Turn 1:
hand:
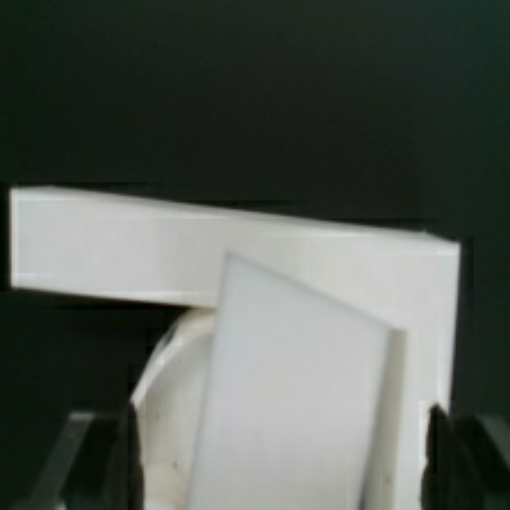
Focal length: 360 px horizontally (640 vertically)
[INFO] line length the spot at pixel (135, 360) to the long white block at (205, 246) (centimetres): 5.6
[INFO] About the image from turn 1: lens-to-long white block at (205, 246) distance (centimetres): 13.4
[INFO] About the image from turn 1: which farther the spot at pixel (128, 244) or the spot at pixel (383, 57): spot at pixel (383, 57)
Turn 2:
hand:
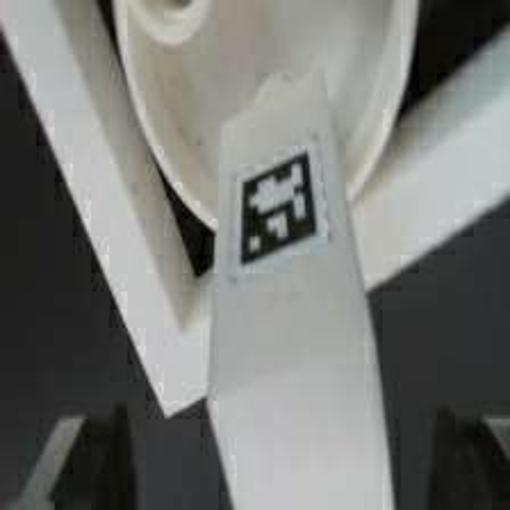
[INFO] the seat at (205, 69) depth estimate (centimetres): 14.8
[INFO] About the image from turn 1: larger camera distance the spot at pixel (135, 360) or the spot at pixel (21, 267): spot at pixel (135, 360)
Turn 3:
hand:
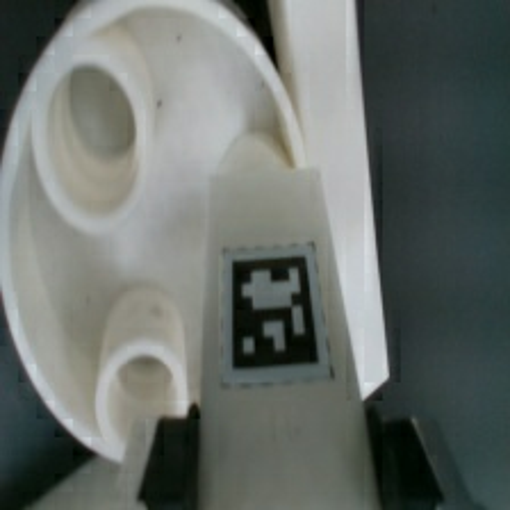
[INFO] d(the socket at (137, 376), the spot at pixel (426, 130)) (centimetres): 13.8
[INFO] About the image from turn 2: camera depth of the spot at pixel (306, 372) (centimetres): 7.5
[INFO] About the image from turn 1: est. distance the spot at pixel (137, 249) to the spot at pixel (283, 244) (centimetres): 5.4
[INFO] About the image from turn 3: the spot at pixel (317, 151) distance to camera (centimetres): 12.0
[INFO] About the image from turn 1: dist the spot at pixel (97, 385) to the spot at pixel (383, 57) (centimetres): 15.4
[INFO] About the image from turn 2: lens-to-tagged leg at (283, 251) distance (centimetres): 9.0
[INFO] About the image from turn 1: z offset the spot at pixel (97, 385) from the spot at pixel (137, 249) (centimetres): 3.2
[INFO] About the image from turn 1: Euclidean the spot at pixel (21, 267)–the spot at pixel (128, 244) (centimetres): 3.8
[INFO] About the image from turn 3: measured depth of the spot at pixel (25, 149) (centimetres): 11.1
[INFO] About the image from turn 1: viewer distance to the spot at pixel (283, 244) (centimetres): 13.6
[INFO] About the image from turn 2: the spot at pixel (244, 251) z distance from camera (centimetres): 9.5
